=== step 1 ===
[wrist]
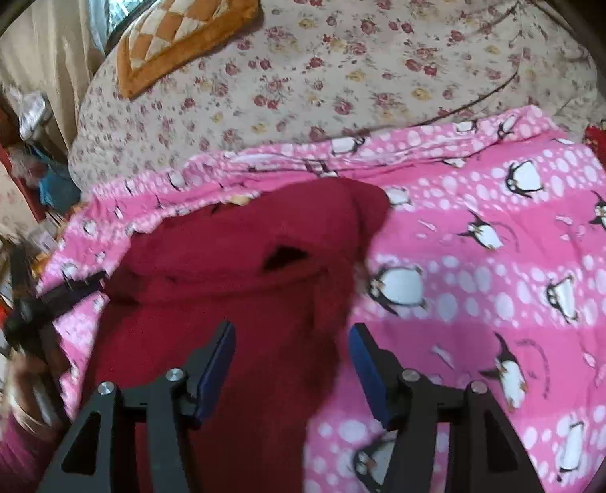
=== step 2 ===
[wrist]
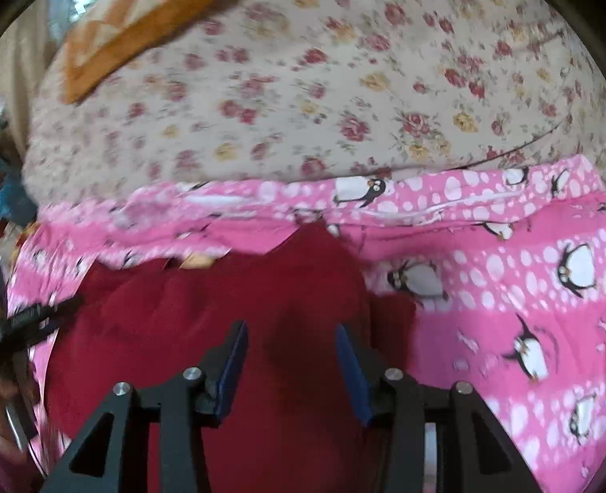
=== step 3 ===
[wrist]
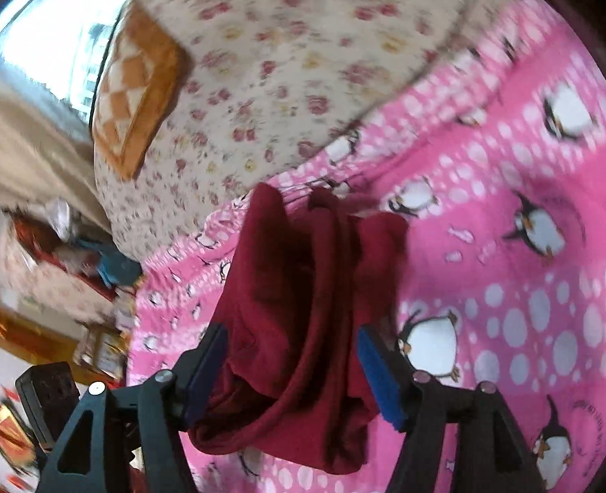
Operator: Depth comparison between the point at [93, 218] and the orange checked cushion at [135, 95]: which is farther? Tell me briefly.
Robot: The point at [93, 218].
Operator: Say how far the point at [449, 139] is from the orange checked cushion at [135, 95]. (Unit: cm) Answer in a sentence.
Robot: That's roughly 49.6 cm.
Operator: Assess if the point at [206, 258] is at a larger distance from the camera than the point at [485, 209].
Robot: Yes
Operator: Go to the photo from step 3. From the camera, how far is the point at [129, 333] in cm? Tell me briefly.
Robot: Somewhere near 68.0 cm.
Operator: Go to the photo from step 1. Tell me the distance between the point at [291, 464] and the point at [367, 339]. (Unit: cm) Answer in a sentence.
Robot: I get 11.1 cm.
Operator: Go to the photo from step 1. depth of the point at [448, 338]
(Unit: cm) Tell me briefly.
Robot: Close to 14.1 cm.
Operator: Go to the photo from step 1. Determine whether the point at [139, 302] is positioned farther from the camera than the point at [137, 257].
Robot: No
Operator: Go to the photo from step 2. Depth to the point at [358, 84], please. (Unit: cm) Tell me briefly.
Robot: About 20.8 cm.
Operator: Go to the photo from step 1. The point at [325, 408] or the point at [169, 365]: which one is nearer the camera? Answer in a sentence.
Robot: It's the point at [325, 408].
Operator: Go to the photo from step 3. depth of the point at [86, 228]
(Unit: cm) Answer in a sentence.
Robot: The depth is 104.8 cm.
